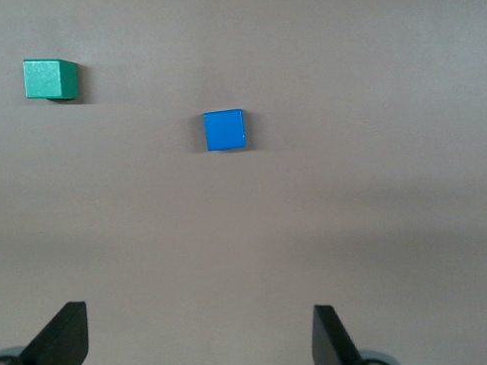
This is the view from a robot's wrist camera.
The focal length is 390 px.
Give the straight-line distance between the block at 50,77 and the tool tip. Report lengths in cm. Tell me briefly.
Answer: The block at 50,77 lies roughly 43.9 cm from the fingertips.
